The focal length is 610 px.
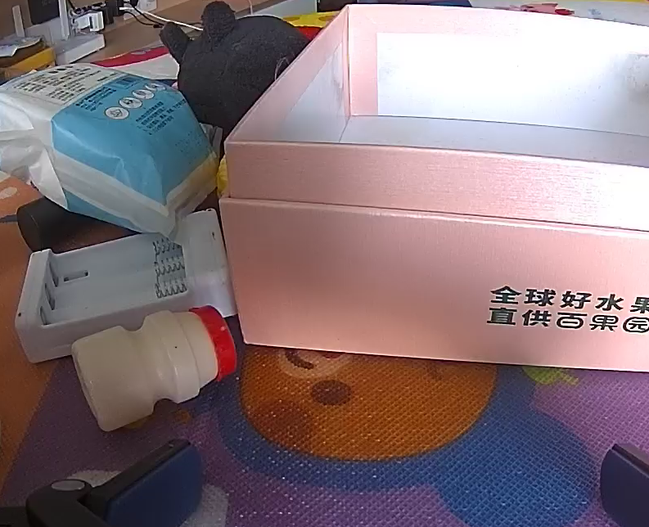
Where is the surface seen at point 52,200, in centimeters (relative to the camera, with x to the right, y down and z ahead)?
(-11.3, -2.7, 23.4)

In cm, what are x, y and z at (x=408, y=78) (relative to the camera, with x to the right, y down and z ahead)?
(4.3, -9.9, 31.4)

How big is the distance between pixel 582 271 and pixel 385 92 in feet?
0.654

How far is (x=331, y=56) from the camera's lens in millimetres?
268

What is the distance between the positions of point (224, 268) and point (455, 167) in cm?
8.3

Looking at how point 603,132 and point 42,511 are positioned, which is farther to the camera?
point 603,132

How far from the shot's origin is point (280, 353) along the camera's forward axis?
0.186 metres

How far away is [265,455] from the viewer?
0.155 metres

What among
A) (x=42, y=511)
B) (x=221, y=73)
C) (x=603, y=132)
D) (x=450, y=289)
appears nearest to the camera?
(x=42, y=511)

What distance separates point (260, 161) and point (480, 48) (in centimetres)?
19.3

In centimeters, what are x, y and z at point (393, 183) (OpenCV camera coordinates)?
(1.7, -2.0, 14.9)

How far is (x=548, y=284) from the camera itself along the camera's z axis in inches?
6.05

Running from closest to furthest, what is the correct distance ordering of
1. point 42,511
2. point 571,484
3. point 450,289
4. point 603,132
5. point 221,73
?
point 42,511 < point 571,484 < point 450,289 < point 221,73 < point 603,132

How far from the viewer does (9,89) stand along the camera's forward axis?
0.702 feet

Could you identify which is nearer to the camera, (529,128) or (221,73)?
(221,73)

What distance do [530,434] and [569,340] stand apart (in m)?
0.030

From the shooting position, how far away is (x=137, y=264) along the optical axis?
0.699 ft

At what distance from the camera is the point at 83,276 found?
211 millimetres

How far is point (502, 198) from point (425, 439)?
6.6cm

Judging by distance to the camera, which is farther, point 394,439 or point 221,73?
point 221,73

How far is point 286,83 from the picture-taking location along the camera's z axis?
199 millimetres

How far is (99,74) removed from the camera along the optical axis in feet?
0.803

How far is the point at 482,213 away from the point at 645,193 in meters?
0.042
